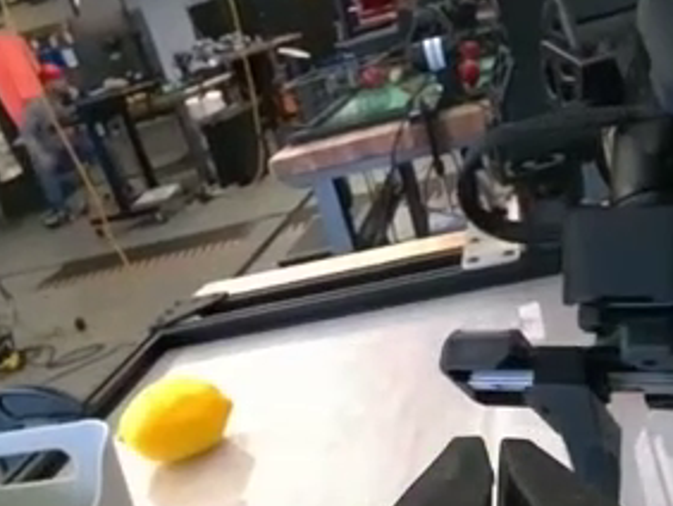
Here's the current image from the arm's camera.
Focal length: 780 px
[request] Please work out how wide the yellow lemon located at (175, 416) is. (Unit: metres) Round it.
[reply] 0.06 metres
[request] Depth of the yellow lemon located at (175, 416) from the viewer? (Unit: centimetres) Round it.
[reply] 48 centimetres
